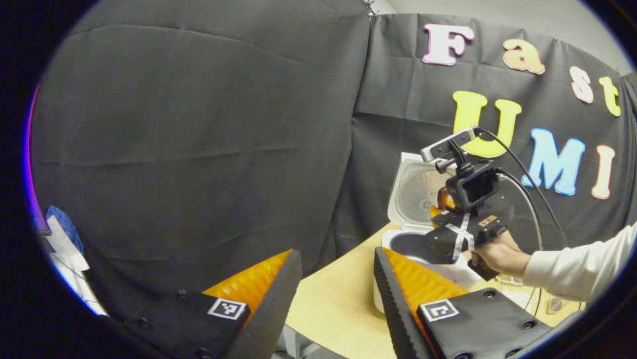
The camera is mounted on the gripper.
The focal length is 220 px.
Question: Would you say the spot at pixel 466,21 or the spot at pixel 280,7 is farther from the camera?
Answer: The spot at pixel 466,21.

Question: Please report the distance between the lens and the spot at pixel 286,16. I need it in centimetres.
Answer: Roughly 58.0 centimetres.

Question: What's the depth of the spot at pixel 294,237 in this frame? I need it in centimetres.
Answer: Roughly 99.7 centimetres.

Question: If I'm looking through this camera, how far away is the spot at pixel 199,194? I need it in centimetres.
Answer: Roughly 59.5 centimetres.

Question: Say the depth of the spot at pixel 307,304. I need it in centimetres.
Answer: Roughly 46.0 centimetres.

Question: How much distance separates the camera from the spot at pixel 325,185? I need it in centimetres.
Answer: Roughly 106.9 centimetres.

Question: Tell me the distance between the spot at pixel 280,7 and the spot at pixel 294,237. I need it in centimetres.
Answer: Roughly 115.5 centimetres.

